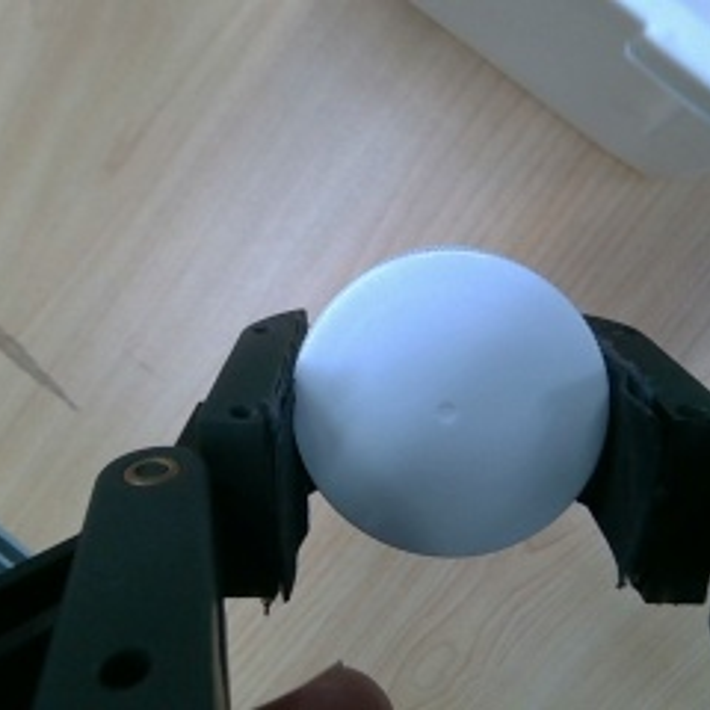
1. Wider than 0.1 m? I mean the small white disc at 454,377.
No.
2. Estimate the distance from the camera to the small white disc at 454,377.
0.088 m.
